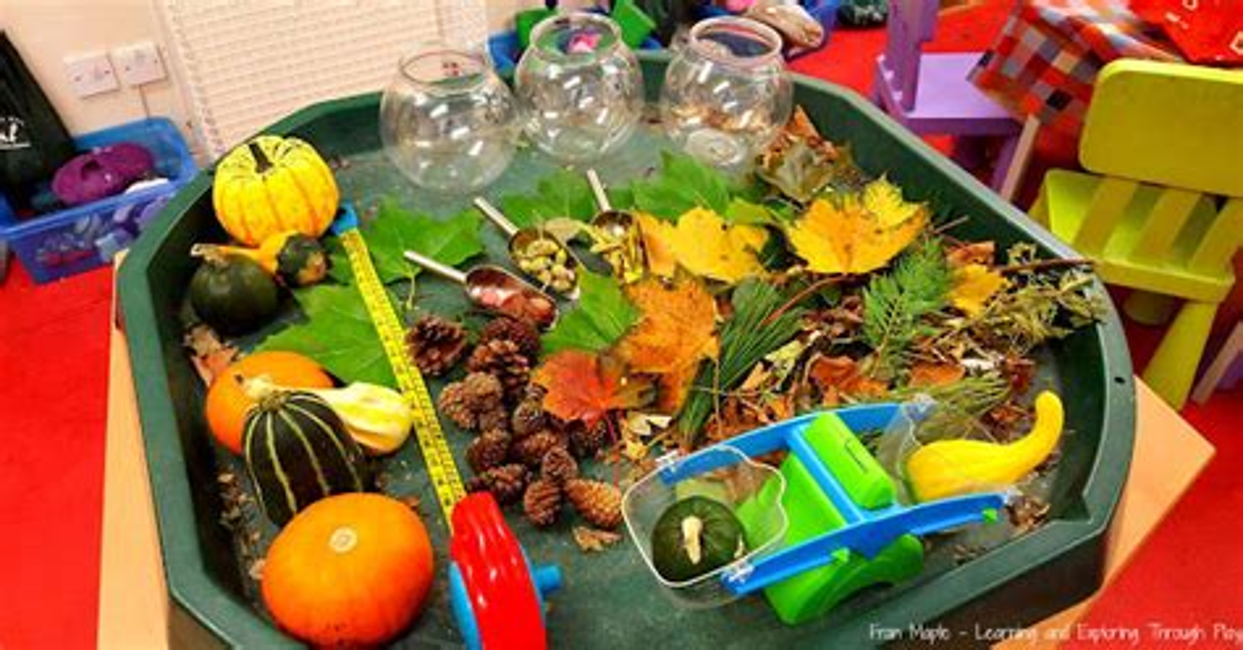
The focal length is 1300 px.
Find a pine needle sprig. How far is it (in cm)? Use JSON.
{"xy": [740, 349], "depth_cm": 134.0}
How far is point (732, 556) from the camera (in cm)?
111.7
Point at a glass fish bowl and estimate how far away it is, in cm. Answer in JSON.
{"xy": [727, 93], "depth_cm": 164.4}
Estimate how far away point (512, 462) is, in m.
1.262
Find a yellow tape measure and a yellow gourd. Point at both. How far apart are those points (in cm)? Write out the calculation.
Yellow tape measure: at (402, 365), depth ≈ 136.9 cm
Yellow gourd: at (984, 457), depth ≈ 115.1 cm
Difference across the image ≈ 55.7 cm
Depth difference = 136.9 − 115.1 = 21.8 cm
Total distance = √(difference across the image² + depth difference²) = √(55.7² + 21.8²) = 59.8 cm
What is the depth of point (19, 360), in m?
2.268
